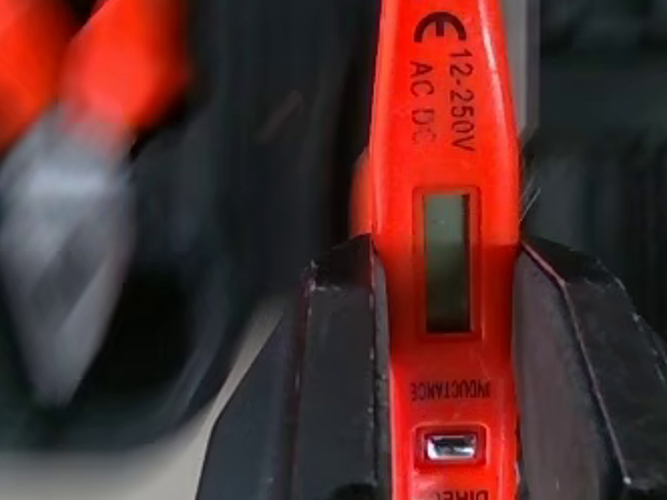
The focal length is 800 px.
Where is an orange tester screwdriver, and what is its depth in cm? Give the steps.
Location: (445, 167)
Opposite edges: (370, 160), (519, 160)
Apparent size = 519 - 370 = 149 px
Actual size ≈ 1.7 cm
Distance from the camera = focal length × actual size / apparent size = 800 × 1.7 / 149 = 9.1 cm
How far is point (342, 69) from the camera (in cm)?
14.8
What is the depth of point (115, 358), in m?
0.142
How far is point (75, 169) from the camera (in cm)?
14.4
